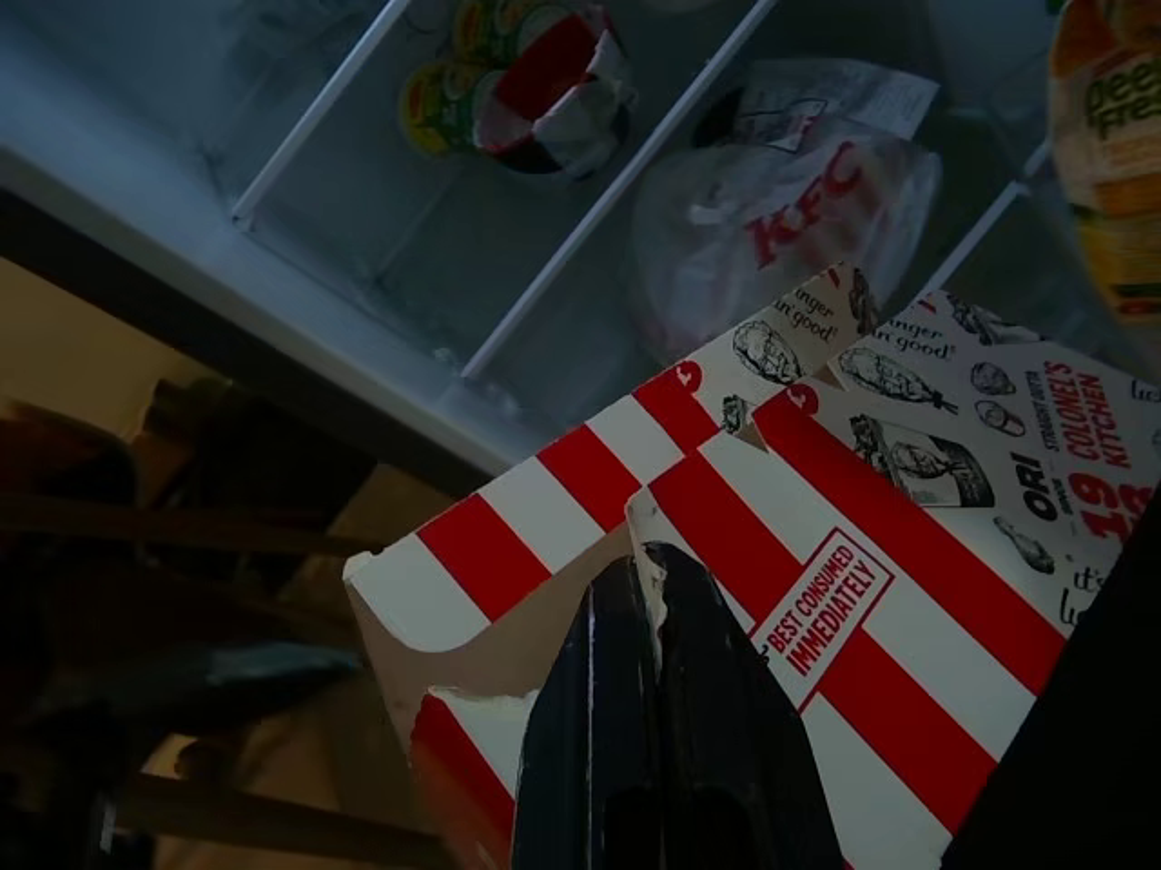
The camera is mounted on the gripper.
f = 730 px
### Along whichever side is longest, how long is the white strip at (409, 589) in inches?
0.8 inches

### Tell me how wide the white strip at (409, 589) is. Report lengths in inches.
0.5 inches

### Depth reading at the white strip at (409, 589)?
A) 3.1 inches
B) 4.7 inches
B

